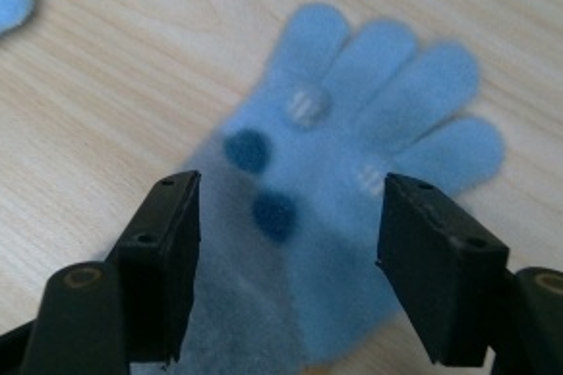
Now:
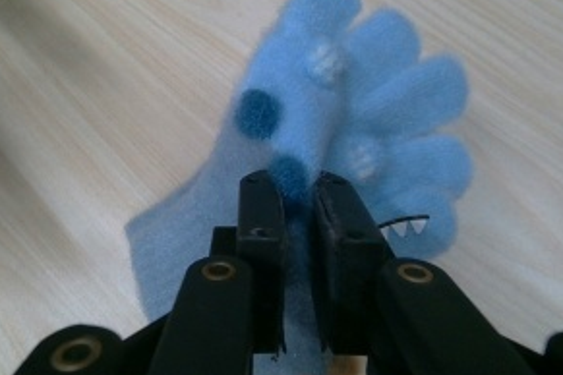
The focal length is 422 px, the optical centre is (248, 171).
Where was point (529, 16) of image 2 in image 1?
out of view
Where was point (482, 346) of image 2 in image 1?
on the gripper
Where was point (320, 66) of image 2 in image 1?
moved
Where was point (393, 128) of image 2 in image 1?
moved
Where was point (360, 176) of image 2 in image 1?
moved
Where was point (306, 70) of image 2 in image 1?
moved
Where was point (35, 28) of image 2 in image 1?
out of view
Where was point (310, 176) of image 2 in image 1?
moved
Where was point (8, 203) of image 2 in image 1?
out of view
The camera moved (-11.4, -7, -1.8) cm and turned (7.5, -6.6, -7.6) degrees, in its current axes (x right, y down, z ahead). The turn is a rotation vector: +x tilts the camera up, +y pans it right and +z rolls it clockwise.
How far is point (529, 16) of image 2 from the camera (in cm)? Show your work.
Same point in image 1: out of view, so can't triangulate
Depth by eye ≈ 19.1 cm
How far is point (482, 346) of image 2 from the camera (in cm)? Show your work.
Same point in image 1: it moves with the camera, so can't triangulate
Depth by eye ≈ 5.2 cm
